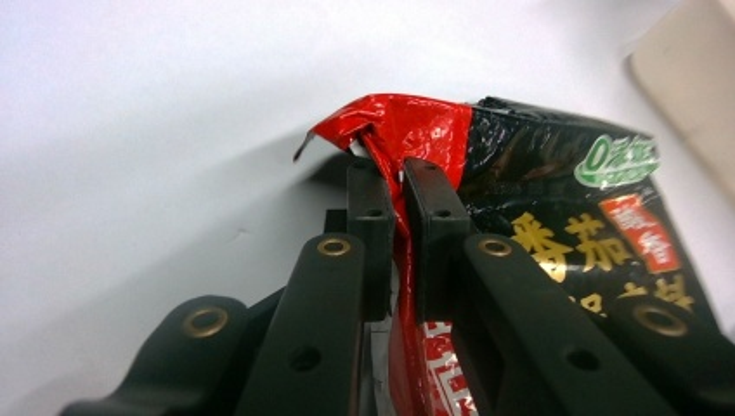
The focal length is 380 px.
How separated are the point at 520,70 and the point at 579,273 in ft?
0.384

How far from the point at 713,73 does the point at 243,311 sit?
0.232m

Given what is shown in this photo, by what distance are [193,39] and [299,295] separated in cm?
11.5

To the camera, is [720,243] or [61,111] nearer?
[61,111]

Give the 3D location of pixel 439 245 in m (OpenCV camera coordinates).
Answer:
(0.015, 0.008, 0.081)

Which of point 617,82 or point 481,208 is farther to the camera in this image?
point 617,82

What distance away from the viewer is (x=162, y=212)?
0.359 feet

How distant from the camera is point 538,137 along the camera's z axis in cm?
12.3

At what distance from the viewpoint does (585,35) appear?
217mm

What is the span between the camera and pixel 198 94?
0.415ft

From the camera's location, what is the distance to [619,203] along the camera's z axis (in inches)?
5.48

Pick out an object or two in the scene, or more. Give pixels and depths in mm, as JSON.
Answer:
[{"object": "foil", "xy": [396, 130], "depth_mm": 109}, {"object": "green logo", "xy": [616, 162], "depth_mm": 137}]

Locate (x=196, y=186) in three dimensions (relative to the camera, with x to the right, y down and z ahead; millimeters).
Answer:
(-53, -7, 115)

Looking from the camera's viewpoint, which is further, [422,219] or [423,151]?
[423,151]

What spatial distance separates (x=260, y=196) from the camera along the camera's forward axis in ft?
0.396

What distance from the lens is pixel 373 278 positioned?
0.084 m

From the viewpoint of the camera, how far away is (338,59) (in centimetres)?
15.1

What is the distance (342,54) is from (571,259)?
0.113 m
